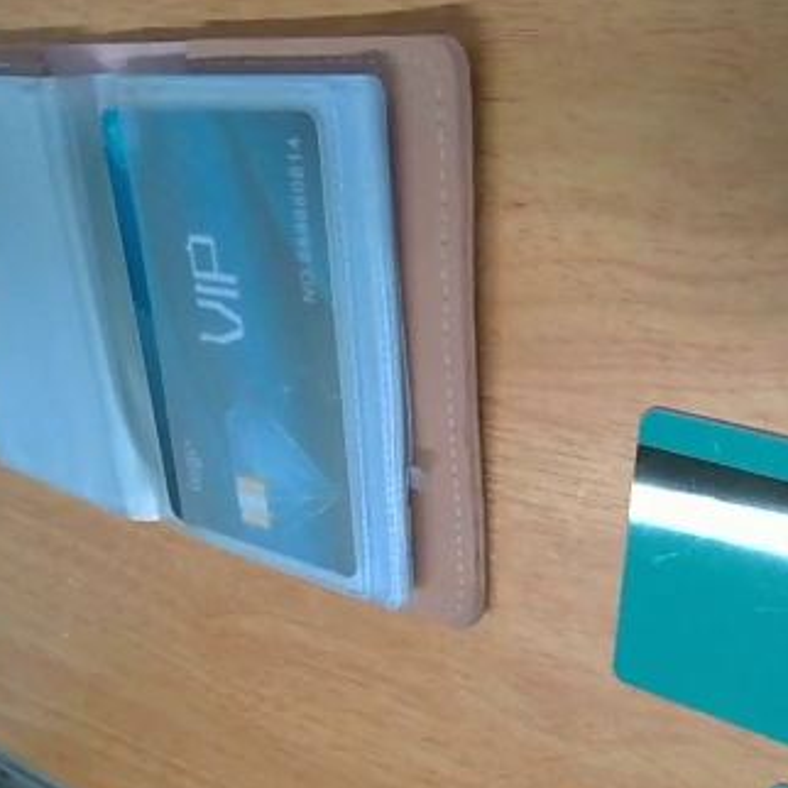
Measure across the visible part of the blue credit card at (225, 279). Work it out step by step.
Actual span ≈ 8.5 cm
Endpoints: (210, 108), (249, 544)
Apparent span = sqrt((249 - 210)^2 + (544 - 108)^2) = 438 px
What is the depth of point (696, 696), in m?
0.168
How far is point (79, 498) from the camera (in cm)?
25.6
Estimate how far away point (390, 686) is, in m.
0.215
